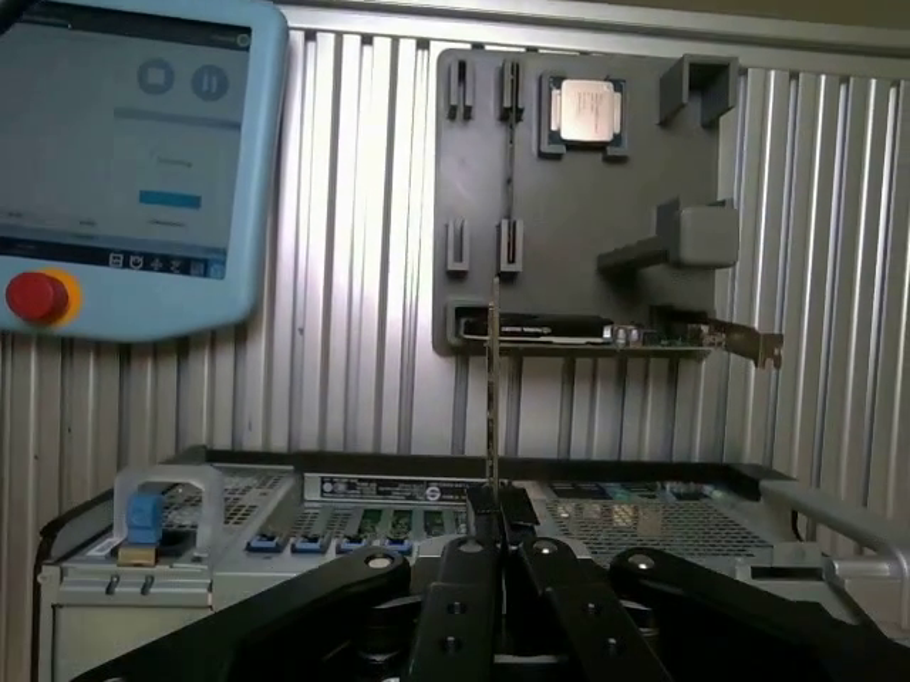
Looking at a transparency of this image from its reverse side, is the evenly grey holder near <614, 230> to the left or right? left
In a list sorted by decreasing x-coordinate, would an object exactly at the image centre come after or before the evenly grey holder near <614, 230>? after
